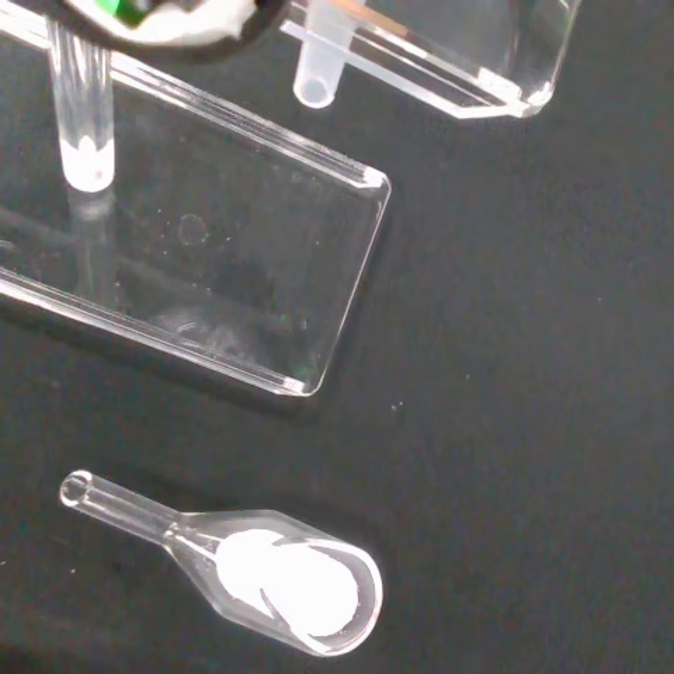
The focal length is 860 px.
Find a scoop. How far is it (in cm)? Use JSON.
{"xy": [282, 576], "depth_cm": 28.1}
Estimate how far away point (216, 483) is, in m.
0.291
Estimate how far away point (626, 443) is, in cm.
35.2
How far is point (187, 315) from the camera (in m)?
0.302
